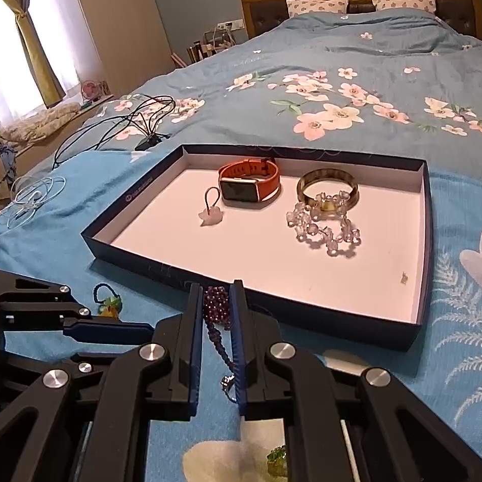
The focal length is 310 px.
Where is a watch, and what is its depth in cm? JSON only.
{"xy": [250, 180], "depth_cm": 30.1}
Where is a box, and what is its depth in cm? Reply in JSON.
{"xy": [367, 294], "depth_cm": 19.6}
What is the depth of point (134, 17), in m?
2.341
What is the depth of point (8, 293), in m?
0.175
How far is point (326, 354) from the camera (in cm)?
17.1
